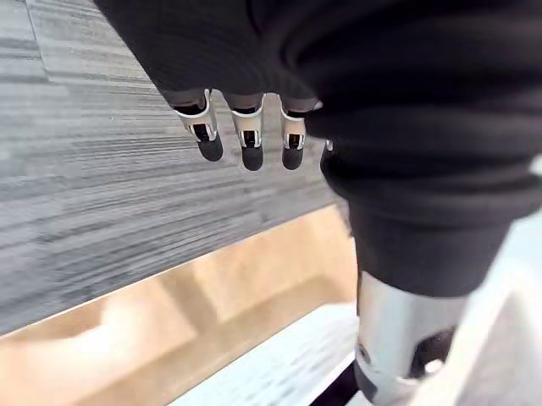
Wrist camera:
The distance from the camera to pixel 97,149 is 0.566 m.
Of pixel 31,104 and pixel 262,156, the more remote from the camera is pixel 31,104.
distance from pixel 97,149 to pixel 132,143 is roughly 0.075 m
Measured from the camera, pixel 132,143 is 0.615 m away.
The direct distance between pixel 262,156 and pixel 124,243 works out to 0.486 m.
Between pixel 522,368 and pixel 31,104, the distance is 0.807 m.
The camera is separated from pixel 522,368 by 0.134 m.
